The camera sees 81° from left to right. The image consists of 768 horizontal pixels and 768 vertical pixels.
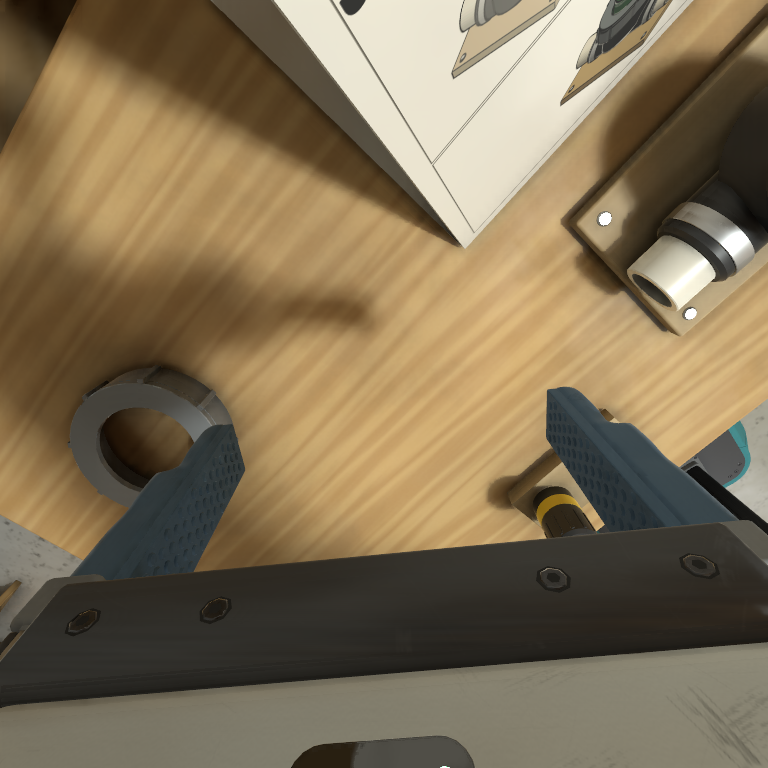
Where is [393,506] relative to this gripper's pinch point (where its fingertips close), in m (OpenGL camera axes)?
(0.005, -0.073, -0.169)

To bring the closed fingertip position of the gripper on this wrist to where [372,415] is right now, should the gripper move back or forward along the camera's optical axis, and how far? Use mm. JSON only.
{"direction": "forward", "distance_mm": 141}

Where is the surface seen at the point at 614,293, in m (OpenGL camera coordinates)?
(0.140, 0.055, -0.274)

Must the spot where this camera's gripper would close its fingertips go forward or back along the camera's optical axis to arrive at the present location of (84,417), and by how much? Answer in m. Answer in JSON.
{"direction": "forward", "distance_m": 0.110}

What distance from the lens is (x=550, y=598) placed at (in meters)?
0.063

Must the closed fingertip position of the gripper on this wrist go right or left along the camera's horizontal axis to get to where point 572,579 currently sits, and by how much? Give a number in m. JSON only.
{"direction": "right", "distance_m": 0.025}

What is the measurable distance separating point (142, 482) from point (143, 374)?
8.9 centimetres

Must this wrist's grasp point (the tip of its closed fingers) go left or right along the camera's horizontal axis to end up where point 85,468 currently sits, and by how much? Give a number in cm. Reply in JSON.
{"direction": "left", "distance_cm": 19.2}

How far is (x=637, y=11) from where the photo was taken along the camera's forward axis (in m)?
0.187

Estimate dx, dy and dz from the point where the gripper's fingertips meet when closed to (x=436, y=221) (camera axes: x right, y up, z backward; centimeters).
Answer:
(2.7, 10.9, -9.2)

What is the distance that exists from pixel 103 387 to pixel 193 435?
0.194 ft

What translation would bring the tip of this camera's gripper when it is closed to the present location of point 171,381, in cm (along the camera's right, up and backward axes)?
(-13.3, 1.8, -11.4)

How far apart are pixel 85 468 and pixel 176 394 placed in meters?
0.083

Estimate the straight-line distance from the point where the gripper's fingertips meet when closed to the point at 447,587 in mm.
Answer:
98

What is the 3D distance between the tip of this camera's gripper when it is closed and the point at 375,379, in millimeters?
133

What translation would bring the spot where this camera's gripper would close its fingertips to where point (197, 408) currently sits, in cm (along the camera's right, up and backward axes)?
(-11.5, 0.2, -10.9)

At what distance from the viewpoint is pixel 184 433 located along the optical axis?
308 mm

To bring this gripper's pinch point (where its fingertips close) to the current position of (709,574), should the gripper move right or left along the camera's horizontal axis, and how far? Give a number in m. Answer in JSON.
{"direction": "right", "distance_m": 0.043}

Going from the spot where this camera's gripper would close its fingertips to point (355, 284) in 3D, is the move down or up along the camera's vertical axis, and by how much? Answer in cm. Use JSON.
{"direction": "up", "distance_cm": 7.7}

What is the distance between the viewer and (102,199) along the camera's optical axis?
25.2 centimetres
